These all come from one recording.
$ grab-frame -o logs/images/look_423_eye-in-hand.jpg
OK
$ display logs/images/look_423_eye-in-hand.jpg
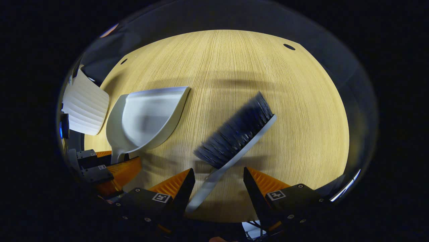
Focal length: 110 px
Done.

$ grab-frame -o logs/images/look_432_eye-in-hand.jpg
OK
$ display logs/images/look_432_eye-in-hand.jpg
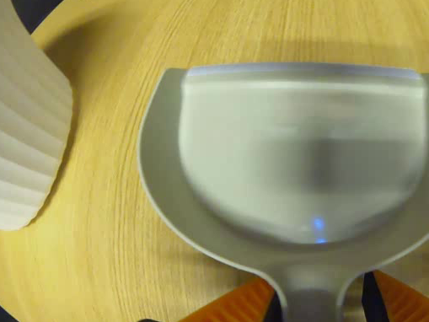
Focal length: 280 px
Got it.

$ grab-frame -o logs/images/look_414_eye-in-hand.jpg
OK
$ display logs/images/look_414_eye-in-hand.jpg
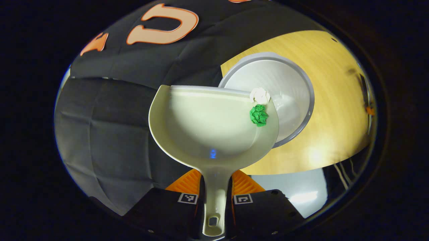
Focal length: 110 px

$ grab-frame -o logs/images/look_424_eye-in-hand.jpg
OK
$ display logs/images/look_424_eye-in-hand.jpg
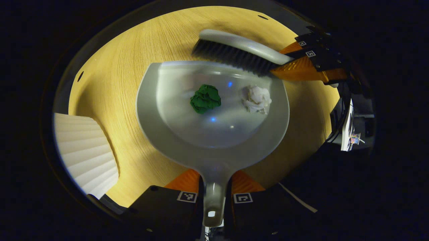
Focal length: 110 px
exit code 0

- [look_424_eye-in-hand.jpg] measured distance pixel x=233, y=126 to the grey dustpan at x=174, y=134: 3.5in
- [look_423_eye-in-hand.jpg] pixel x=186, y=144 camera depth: 6.2in
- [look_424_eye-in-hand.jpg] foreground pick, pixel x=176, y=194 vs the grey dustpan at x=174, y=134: Pixel x=176, y=194
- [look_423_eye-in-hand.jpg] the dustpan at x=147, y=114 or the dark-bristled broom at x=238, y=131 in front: The dark-bristled broom
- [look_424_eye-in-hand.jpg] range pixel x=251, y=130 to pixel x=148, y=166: 7.3in
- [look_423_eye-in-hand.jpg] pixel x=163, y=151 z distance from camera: 6.2in
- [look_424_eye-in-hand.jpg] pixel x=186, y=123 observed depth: 5.9in
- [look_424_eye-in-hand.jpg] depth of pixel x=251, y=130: 6.3in
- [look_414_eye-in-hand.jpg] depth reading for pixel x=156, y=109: 5.6in
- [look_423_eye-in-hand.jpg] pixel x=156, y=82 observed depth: 8.0in
